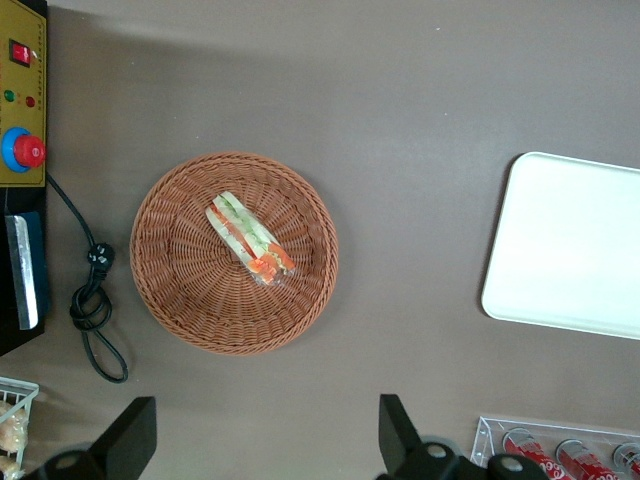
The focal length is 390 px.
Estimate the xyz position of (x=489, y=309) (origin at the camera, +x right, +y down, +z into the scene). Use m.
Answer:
(0.269, 0.104, 0.625)

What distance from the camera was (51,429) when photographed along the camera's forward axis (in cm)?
62.8

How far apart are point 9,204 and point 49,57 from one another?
224 mm

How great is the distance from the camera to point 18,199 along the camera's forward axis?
50.6cm

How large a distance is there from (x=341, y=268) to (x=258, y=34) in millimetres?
369

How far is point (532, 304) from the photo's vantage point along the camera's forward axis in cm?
62.6

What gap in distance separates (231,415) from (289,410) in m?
0.095

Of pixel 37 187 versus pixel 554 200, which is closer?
pixel 37 187

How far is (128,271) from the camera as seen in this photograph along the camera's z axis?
23.45 inches

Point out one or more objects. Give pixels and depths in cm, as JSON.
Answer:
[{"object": "sandwich", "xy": [250, 240], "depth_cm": 53.2}, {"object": "reddish-brown wicker basket", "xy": [185, 300], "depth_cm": 57.8}, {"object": "cream tray", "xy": [570, 240], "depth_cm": 61.4}]

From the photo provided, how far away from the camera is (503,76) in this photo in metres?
0.582

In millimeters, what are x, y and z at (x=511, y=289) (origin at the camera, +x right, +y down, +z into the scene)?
(304, 71, 622)

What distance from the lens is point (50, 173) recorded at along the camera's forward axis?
57.1 centimetres

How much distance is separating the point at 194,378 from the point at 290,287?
222mm

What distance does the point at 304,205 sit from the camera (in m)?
0.560

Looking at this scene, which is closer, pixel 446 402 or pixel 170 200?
pixel 170 200

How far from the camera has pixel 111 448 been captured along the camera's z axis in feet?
0.358

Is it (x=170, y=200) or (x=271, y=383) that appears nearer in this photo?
(x=170, y=200)
